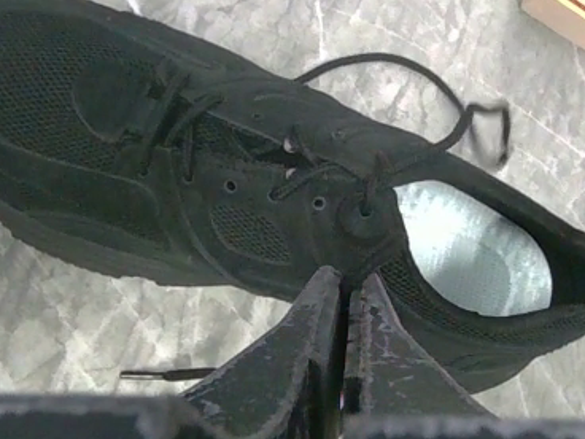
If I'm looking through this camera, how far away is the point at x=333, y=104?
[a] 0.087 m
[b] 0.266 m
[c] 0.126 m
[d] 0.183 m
[b]
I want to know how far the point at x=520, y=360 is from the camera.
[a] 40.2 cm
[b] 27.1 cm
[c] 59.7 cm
[b]
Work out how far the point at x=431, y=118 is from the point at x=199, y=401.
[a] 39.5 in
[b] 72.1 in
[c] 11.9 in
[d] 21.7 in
[c]
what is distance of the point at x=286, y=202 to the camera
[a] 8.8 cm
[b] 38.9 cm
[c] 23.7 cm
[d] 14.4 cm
[c]
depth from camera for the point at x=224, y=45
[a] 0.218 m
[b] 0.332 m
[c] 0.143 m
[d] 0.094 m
[b]
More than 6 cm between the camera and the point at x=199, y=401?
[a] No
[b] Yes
[b]
